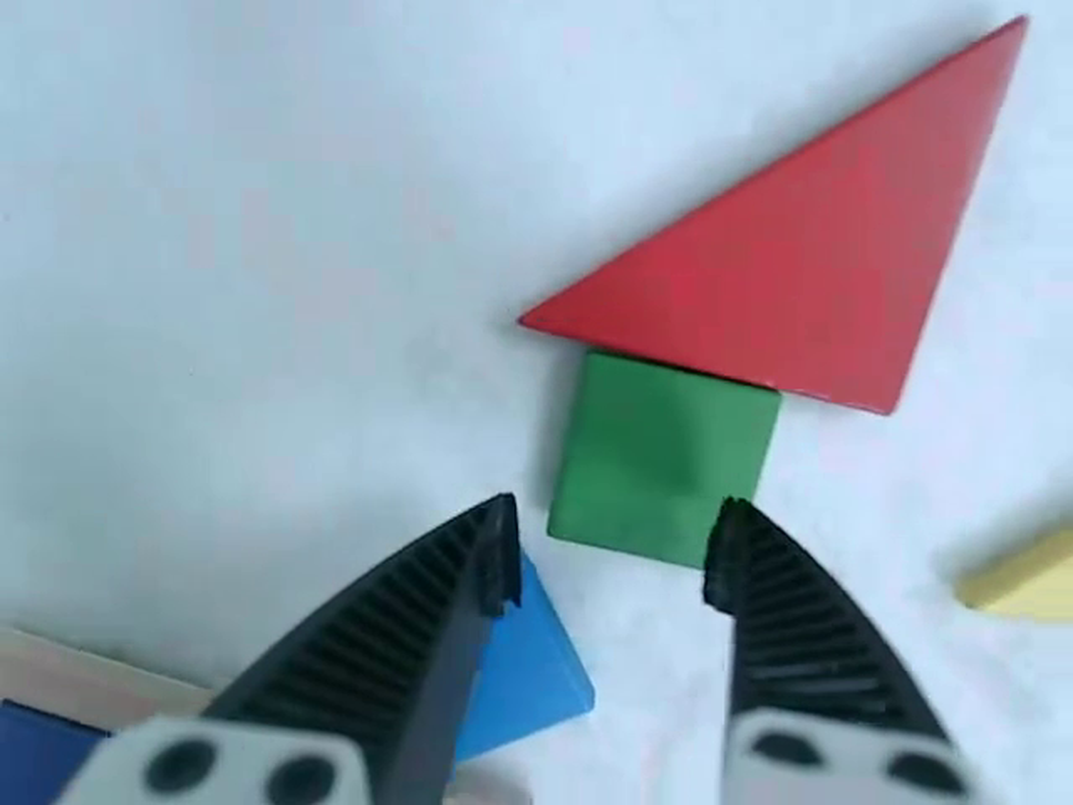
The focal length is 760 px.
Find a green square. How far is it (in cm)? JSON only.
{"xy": [661, 448], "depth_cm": 14.9}
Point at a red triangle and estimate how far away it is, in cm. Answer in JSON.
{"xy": [807, 287], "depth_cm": 14.2}
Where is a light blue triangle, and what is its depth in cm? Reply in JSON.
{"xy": [533, 676], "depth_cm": 15.6}
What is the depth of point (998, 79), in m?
0.134
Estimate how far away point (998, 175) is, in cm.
14.0
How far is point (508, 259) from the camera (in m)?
0.151
